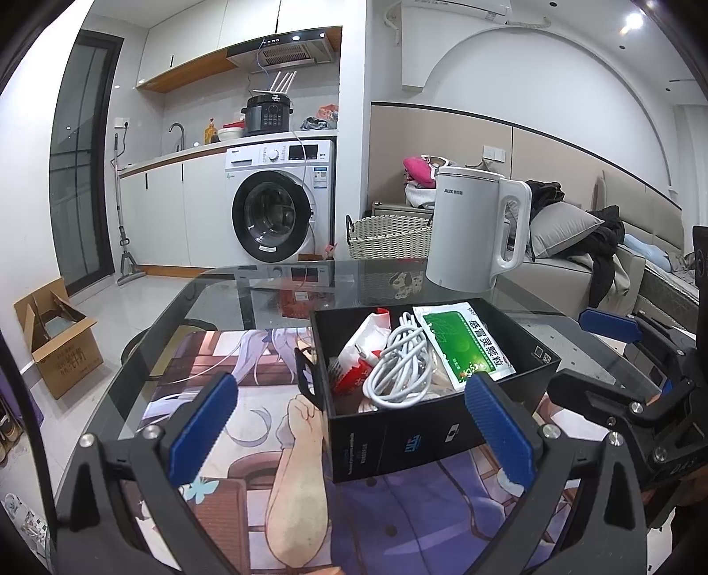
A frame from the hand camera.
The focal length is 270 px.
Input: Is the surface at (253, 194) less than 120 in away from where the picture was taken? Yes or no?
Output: yes
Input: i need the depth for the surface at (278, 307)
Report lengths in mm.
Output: The surface at (278, 307) sits about 410 mm away.
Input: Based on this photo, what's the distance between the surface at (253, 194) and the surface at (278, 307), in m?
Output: It comes to 1.128 m.
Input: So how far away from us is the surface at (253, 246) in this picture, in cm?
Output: About 137.4 cm from the camera.
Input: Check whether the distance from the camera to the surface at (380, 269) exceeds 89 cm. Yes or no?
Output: no
